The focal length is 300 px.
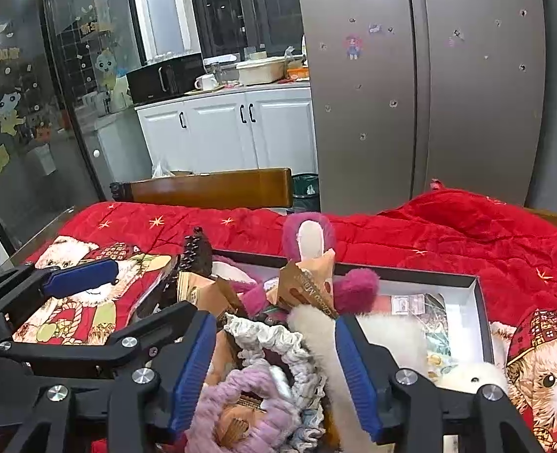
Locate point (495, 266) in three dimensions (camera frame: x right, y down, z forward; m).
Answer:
(0.249, 0.043, 0.280)

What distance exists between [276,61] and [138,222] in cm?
142.9

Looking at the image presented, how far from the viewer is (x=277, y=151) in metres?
1.690

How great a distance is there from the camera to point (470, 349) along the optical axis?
0.203 meters

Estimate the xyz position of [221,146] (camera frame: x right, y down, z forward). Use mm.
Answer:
(-345, -490, 1784)

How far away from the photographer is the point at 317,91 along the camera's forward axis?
1022mm

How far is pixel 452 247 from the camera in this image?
1.050 ft

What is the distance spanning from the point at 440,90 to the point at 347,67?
331 millimetres

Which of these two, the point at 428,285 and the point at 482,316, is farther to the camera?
the point at 428,285

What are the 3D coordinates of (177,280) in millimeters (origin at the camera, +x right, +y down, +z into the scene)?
(-78, 41, 223)

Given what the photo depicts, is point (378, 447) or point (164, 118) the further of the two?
point (164, 118)

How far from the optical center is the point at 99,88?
63.98 inches

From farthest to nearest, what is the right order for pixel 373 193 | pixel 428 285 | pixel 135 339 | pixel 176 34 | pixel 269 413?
pixel 176 34
pixel 373 193
pixel 428 285
pixel 269 413
pixel 135 339

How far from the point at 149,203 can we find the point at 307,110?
1089 millimetres

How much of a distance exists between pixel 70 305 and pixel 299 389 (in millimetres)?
335

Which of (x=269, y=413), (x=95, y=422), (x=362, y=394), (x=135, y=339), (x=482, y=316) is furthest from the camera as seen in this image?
(x=482, y=316)

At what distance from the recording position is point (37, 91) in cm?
119.2

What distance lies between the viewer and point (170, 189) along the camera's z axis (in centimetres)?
62.9

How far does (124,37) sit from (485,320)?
8.397 ft

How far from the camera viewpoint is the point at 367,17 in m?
0.796

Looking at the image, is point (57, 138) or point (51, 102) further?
point (57, 138)

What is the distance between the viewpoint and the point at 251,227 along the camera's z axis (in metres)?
0.407

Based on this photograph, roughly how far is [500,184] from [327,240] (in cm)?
104.9
